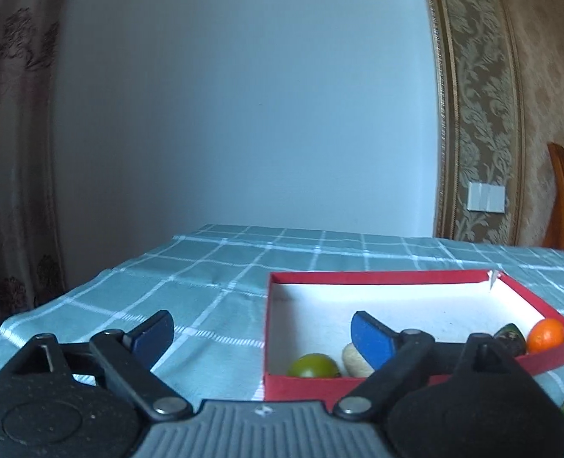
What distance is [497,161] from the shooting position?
33.74 inches

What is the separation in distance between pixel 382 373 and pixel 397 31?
1.060 metres

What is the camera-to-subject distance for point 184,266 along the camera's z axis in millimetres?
461

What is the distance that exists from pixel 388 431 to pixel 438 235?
935 mm

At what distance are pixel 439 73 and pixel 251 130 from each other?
0.600 metres

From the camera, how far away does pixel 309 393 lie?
179 mm

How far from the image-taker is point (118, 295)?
348 mm

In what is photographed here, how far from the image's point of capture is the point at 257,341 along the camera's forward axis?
0.904 feet

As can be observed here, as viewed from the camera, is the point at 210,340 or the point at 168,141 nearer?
the point at 210,340

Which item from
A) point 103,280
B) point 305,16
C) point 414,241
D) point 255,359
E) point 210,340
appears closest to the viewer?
point 255,359

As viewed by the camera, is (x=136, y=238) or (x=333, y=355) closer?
(x=333, y=355)

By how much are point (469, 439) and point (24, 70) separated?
1137mm

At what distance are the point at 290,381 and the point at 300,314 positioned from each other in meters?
0.147

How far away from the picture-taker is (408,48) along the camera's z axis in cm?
83.1

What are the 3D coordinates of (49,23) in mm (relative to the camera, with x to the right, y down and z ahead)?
(-761, -709, 668)

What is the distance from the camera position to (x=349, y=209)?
92.2 cm

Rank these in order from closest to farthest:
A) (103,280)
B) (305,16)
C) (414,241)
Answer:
(103,280) < (414,241) < (305,16)

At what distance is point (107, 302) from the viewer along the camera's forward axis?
1.069 feet

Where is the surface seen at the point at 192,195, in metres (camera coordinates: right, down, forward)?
(-0.257, -0.099, 0.886)

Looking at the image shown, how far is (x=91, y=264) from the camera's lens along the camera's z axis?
895 millimetres

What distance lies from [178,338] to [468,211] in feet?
3.050

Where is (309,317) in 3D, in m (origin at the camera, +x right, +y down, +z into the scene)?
(0.029, 0.091, 0.317)

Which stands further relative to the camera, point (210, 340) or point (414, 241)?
point (414, 241)
